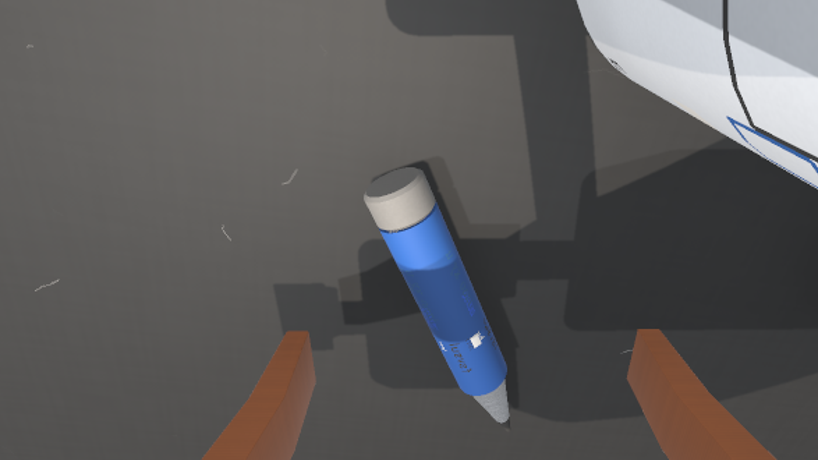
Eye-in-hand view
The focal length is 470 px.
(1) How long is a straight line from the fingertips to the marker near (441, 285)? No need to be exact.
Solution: About 23 mm
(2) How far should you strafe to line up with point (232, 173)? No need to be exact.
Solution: Left by 65 mm
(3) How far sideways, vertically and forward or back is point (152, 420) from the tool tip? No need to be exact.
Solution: Left by 113 mm, down by 50 mm, forward by 23 mm
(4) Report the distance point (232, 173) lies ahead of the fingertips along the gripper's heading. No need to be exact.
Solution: About 20 mm
